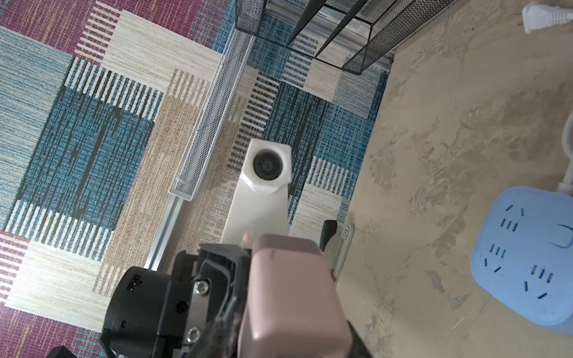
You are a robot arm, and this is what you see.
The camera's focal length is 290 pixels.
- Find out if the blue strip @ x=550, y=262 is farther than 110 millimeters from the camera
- yes
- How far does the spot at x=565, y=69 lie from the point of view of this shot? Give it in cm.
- 30.6 centimeters
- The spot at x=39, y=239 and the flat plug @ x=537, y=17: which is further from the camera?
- the spot at x=39, y=239
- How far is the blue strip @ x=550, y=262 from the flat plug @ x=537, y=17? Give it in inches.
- 10.2 inches
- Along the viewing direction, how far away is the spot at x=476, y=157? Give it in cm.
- 38.2 centimeters
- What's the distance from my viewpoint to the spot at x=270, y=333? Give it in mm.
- 85 millimeters
